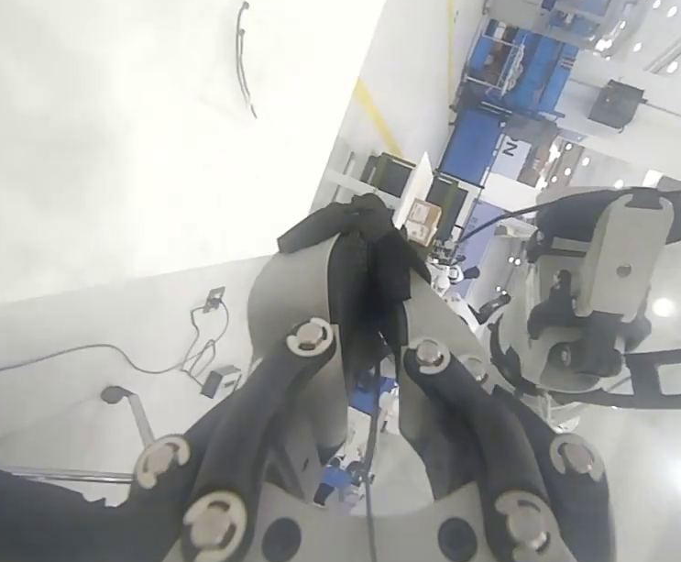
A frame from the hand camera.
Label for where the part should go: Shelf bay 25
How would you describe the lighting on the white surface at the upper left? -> Very bright and overexposed
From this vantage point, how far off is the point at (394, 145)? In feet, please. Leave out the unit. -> 12
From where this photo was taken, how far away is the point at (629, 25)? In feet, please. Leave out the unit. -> 14
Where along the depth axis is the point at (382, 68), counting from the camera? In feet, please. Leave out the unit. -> 9
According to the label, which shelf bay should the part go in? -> The part should go in shelf bay 25.
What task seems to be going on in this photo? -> No clear task is under way; the gripper's jaws look closed beside a mostly bare white surface.
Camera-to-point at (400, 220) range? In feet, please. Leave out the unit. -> 7
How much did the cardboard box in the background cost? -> The photo can't show what the cardboard box cost, so I can't tell.
